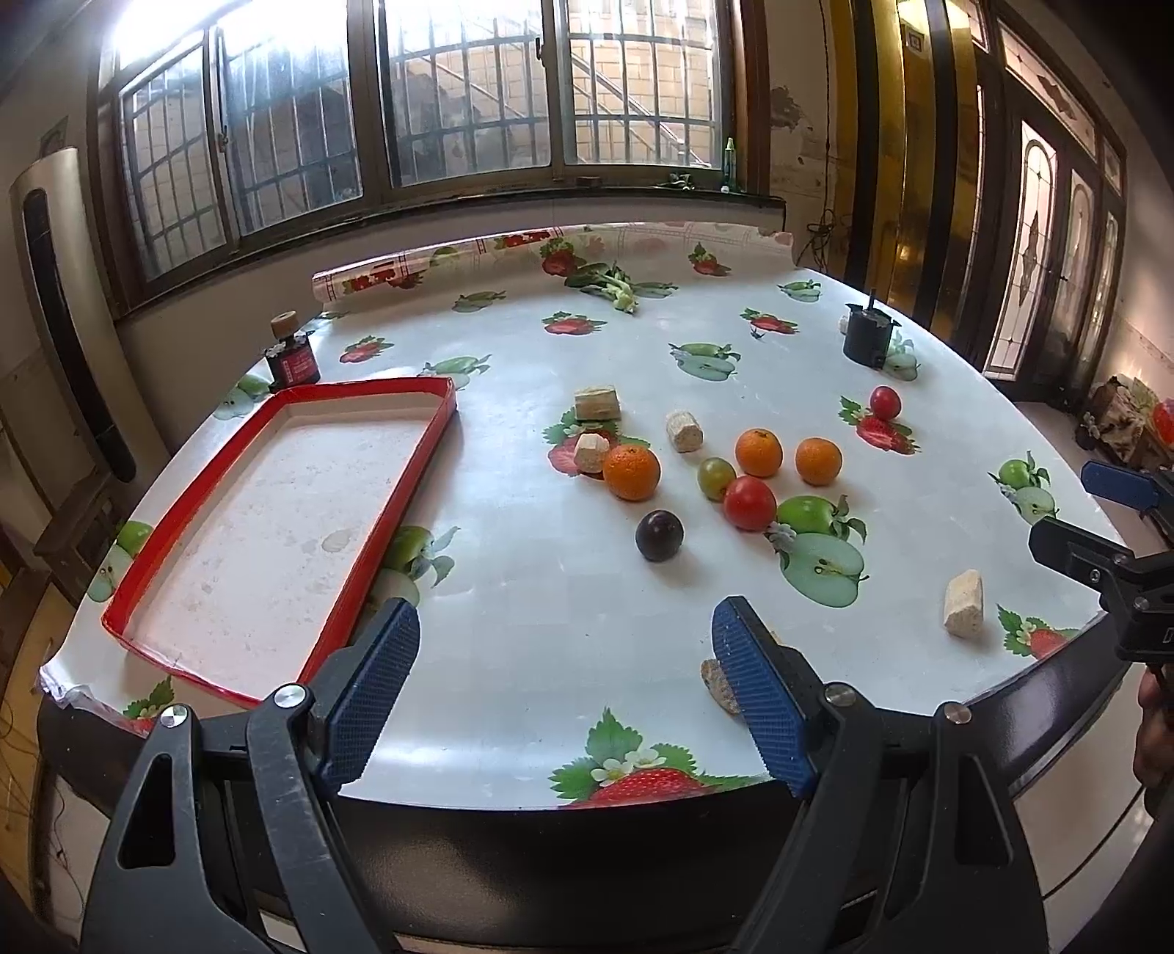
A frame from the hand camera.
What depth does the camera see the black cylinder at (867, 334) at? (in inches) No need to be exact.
16 in.

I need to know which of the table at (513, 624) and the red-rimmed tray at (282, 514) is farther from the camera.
The red-rimmed tray is further away.

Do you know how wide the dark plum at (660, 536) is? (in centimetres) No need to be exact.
3 cm or so.

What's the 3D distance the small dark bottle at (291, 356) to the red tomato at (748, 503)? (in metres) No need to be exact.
Close to 0.48 m.

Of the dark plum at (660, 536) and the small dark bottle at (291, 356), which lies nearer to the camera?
The closer one is the dark plum.

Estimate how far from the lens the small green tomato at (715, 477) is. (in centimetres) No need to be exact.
27 cm or so.

